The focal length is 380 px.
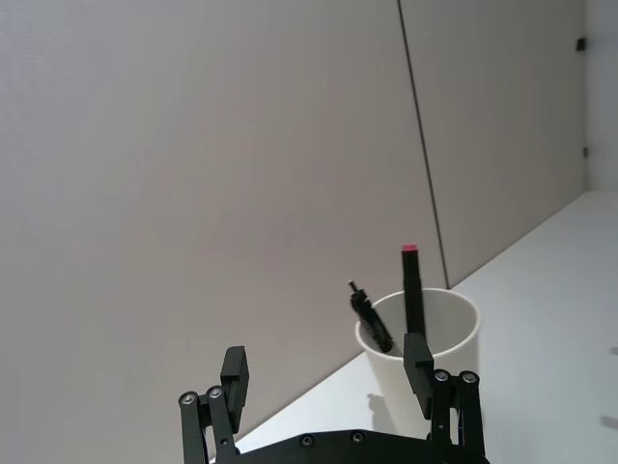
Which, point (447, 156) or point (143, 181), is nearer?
point (143, 181)

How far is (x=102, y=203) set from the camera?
10.86 inches

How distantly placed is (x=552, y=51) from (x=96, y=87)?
633 millimetres

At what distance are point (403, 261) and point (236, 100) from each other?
0.19 metres

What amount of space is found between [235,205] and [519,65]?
1.525 feet

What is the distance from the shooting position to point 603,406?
0.957 feet

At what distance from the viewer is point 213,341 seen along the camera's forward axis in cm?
33.1

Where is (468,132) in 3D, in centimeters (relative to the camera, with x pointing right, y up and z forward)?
(20.6, 12.1, 49.2)

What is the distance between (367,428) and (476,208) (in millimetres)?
328

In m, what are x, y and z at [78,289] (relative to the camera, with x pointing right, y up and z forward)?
(-0.167, -0.045, 0.272)

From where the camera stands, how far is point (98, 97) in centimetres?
26.8

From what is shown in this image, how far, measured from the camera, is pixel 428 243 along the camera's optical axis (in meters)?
0.47

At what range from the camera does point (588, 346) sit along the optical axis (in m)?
0.35

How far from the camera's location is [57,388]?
0.27 m

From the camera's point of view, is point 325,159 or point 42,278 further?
point 325,159

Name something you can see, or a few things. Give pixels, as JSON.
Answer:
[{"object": "cup", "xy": [430, 333]}]

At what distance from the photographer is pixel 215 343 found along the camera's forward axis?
0.33m
